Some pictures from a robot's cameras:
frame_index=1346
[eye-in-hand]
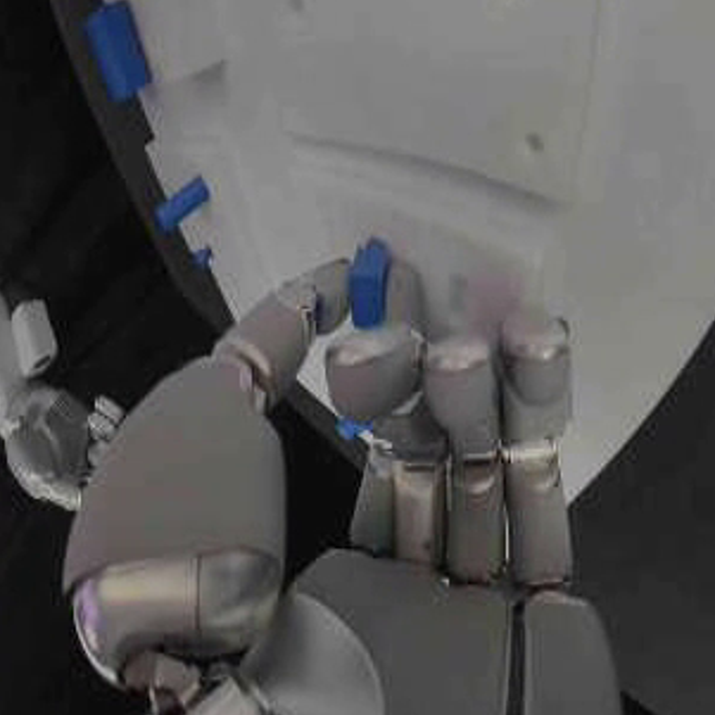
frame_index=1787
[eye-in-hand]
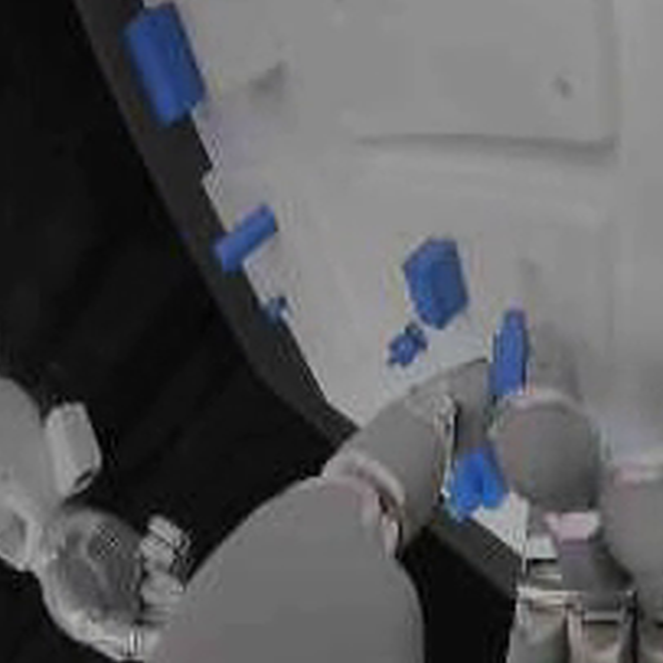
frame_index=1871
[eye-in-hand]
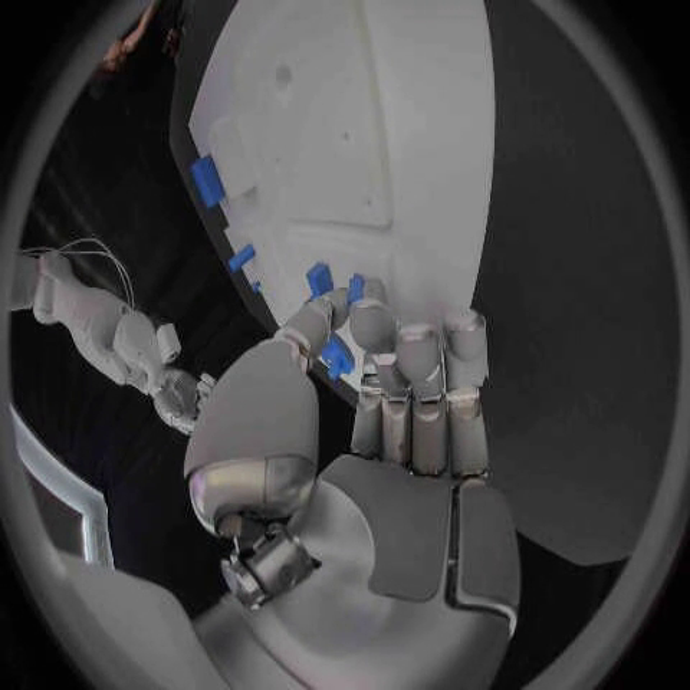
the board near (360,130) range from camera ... 68mm
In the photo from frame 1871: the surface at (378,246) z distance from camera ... 110mm
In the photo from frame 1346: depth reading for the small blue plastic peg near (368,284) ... 109mm
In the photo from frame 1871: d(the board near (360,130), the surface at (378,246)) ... 54mm
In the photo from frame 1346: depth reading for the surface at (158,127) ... 222mm
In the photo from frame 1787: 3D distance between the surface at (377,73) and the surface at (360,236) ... 78mm
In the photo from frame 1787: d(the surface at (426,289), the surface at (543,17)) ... 77mm
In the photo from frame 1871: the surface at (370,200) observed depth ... 90mm
